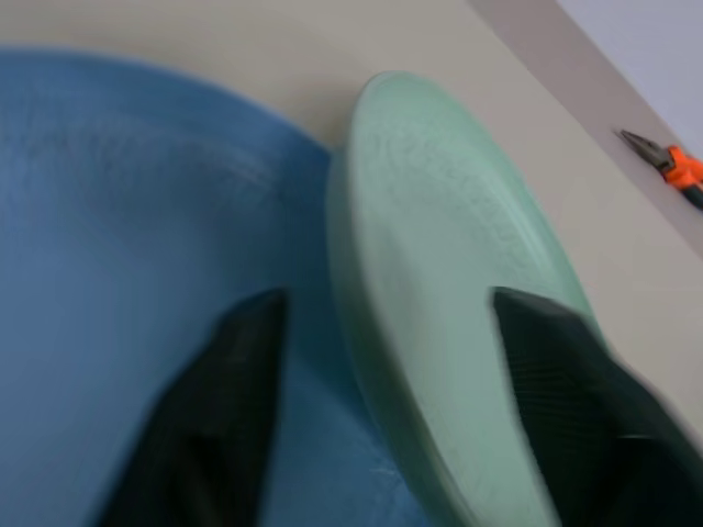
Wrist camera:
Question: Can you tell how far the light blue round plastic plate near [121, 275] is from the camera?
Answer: roughly 11.5 cm

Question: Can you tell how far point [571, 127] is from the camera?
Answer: roughly 36.6 cm

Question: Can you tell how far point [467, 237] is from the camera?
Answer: roughly 21.2 cm

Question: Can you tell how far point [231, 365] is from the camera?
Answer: roughly 6.9 cm

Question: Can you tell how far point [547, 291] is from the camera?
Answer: roughly 23.0 cm

